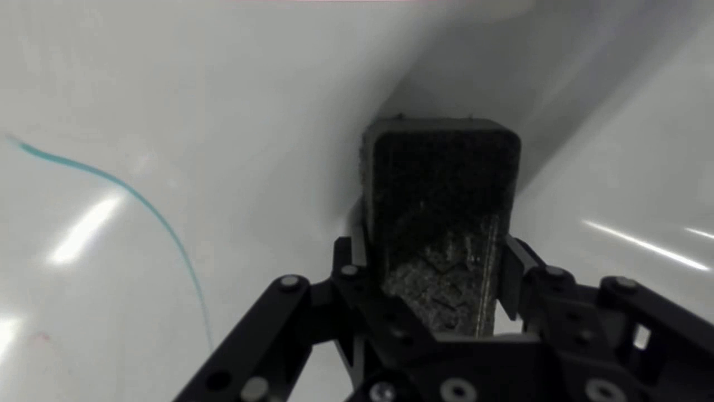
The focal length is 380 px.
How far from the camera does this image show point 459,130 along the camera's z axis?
123 mm

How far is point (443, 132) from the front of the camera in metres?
0.123

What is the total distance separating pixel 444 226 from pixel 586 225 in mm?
84

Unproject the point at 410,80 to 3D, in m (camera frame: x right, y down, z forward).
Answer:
(0.024, -0.048, 0.152)

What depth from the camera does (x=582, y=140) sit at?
0.160 m

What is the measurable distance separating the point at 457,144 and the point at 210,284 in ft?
0.396

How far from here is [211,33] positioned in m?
0.130

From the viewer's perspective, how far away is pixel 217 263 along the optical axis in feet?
0.545

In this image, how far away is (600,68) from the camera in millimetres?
149

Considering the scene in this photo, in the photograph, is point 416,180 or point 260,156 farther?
point 260,156

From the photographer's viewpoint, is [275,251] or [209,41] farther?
[275,251]

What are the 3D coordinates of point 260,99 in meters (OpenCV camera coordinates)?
(-0.034, -0.038, 0.144)

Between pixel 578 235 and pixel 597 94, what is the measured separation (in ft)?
0.203

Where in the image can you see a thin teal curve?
(162, 219)

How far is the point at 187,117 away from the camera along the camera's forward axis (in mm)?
144

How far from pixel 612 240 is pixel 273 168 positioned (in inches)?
6.04

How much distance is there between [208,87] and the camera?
138mm
